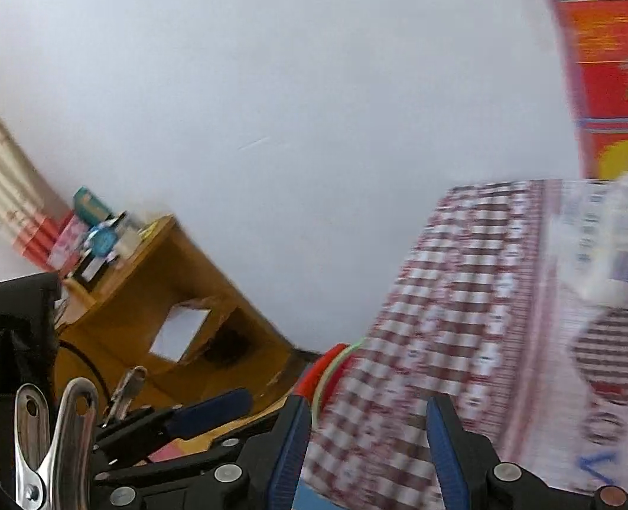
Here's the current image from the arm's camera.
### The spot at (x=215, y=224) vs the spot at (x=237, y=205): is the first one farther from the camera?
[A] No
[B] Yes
[B]

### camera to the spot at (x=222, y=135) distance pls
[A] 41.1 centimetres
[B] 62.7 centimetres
[B]

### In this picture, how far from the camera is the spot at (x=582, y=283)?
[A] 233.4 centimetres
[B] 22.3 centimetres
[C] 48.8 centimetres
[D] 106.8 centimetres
[B]

